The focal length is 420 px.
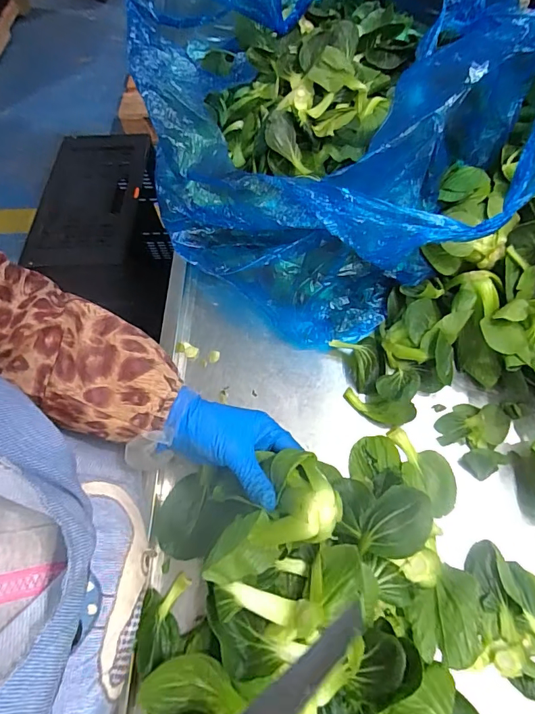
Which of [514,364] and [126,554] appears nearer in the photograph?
[126,554]

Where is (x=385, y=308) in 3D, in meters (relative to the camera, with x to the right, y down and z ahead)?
(0.139, -0.062, 0.491)

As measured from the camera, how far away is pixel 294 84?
1.529 ft

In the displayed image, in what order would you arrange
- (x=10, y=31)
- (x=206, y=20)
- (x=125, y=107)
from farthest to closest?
1. (x=10, y=31)
2. (x=125, y=107)
3. (x=206, y=20)

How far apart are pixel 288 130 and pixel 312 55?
9.5 cm

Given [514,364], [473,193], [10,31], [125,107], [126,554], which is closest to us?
[126,554]

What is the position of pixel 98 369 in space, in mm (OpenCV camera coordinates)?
(-139, 6, 353)

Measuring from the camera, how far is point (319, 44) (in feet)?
1.475

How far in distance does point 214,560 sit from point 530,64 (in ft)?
1.762

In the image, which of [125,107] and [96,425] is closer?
[96,425]

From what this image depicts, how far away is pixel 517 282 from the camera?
0.451m

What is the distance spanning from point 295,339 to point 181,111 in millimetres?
280

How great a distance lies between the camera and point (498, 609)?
0.395 meters

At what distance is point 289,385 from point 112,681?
0.908ft

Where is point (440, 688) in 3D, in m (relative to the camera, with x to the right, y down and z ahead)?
(0.129, 0.239, 0.354)

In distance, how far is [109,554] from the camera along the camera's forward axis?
1.094 feet

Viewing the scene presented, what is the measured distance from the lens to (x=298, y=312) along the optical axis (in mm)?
478

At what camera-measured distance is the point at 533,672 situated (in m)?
0.374

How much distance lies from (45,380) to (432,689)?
372 millimetres

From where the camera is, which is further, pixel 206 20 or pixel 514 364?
pixel 206 20

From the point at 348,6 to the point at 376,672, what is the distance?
808mm

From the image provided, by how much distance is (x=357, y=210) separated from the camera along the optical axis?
1.102ft

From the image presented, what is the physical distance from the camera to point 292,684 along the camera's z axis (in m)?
0.307
